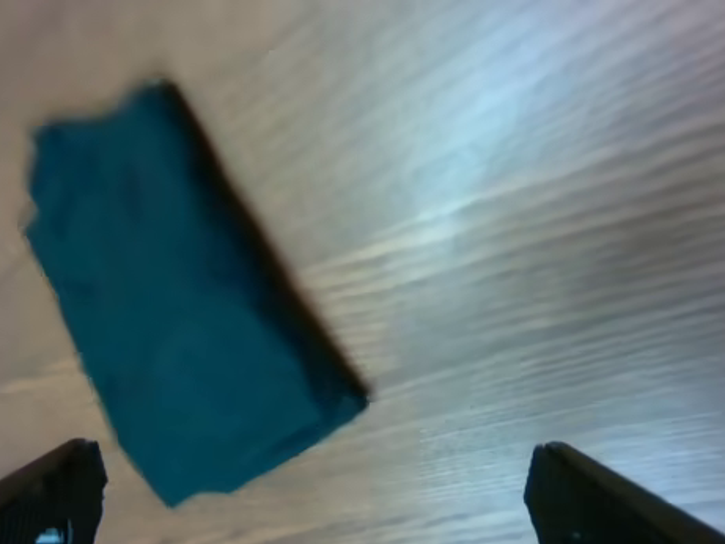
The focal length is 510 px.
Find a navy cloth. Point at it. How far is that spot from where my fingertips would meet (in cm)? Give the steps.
Where the fingertips would meet: pixel (313, 467), depth: about 9.5 cm
Navy cloth: pixel (222, 378), depth: about 29.8 cm
Forward = object depth - fingertip depth = 29.8 - 9.5 = 20.3 cm
Right of the fingertips: about -5.4 cm
Down from the fingertips: about 2.2 cm
Straight-line distance = sqrt(forward^2 + right^2 + down^2) = sqrt(20.3^2 + (-5.4)^2 + 2.2^2) = 21.1 cm
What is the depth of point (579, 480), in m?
0.077
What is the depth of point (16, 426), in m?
0.456
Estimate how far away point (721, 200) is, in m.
0.201
